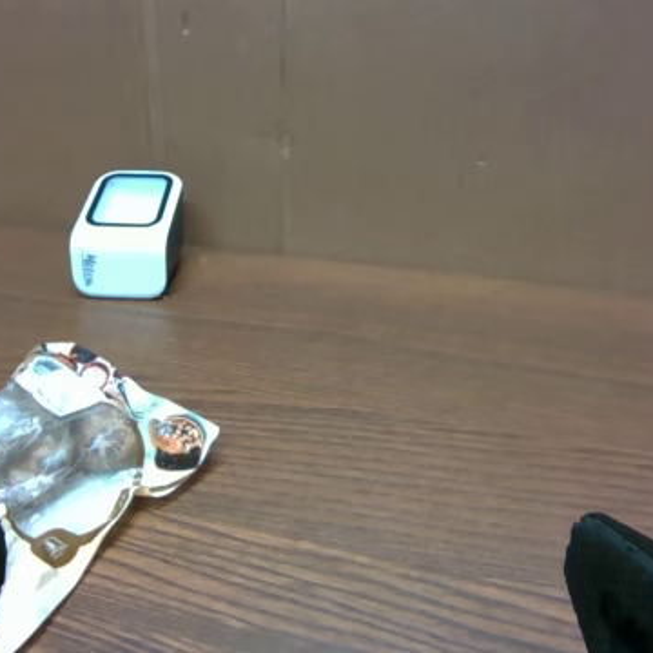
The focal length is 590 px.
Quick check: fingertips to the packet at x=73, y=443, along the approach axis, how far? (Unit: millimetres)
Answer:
198 millimetres
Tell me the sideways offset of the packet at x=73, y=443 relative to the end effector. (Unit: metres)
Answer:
Left 0.121 metres
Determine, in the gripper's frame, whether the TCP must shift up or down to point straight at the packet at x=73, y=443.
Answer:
Down
